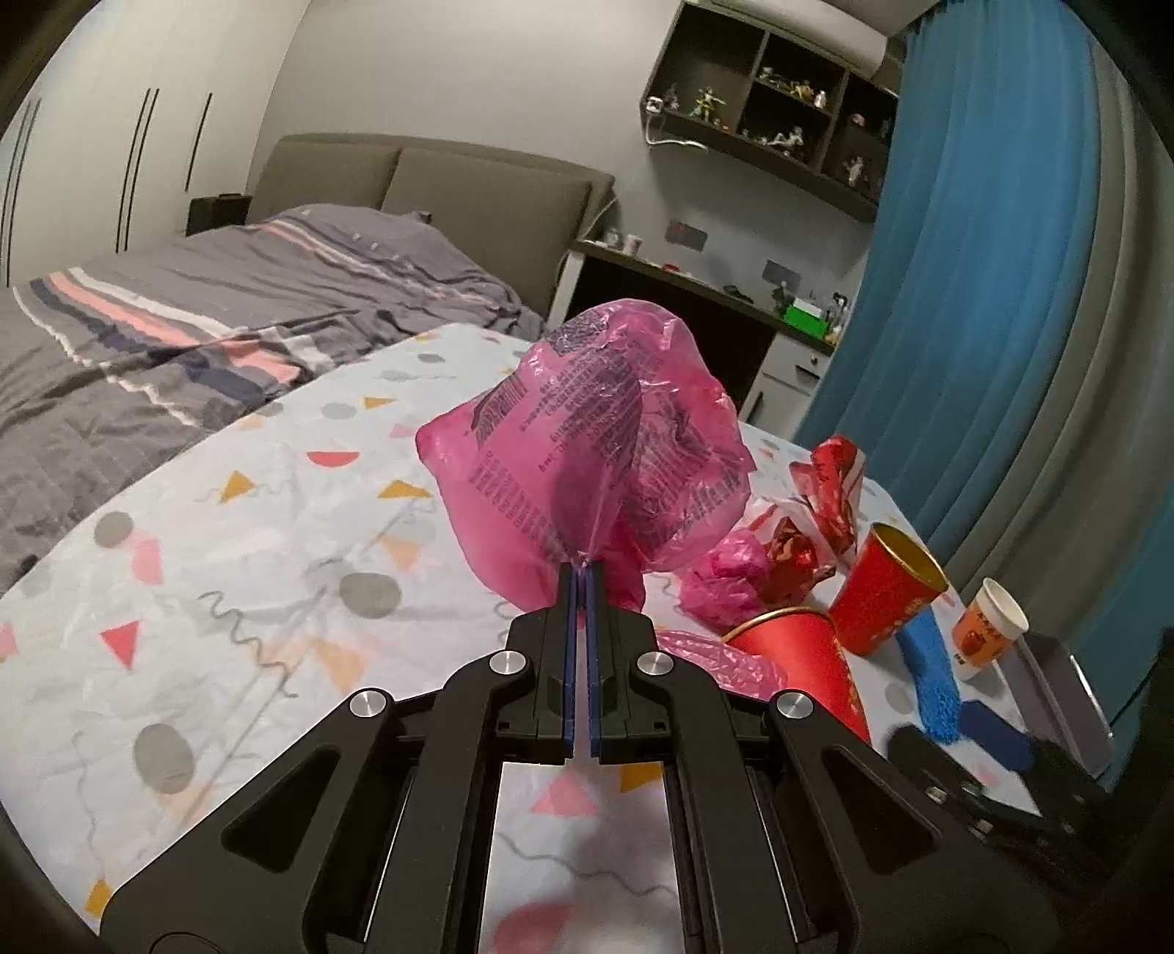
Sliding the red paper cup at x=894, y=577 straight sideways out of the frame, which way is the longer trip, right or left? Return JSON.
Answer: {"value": "left"}
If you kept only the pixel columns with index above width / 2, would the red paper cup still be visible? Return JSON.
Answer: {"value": "yes"}
